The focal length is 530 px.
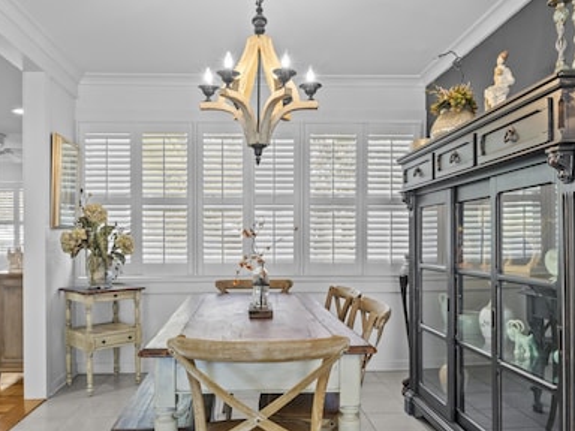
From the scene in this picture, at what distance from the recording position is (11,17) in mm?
3246

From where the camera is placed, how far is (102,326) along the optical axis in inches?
168

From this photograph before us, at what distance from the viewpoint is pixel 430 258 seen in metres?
3.33

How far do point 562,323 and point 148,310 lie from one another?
3.55 metres

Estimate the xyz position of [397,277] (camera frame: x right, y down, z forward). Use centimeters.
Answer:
(101, 58, 489)

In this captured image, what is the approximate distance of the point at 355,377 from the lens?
202 cm

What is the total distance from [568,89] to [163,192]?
140 inches

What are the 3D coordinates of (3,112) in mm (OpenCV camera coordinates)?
(-3231, -1162, 5890)

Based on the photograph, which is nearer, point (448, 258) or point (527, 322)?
point (527, 322)

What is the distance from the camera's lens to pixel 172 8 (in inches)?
132

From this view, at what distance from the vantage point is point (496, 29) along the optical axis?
3.58 metres

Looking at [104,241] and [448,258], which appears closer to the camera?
[448,258]

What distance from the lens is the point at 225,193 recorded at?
15.7 ft

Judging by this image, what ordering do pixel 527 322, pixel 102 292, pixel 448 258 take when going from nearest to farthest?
pixel 527 322 < pixel 448 258 < pixel 102 292

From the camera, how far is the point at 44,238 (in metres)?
3.91

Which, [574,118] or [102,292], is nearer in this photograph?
[574,118]

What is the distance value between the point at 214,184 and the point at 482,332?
282 cm

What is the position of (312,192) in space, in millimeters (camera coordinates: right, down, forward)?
(219, -206, 4871)

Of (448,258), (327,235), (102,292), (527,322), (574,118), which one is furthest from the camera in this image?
(327,235)

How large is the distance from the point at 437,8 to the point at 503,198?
5.21 ft

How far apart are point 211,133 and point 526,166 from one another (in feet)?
10.2

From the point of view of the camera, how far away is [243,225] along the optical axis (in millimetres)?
4800

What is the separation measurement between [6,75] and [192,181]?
1890 millimetres
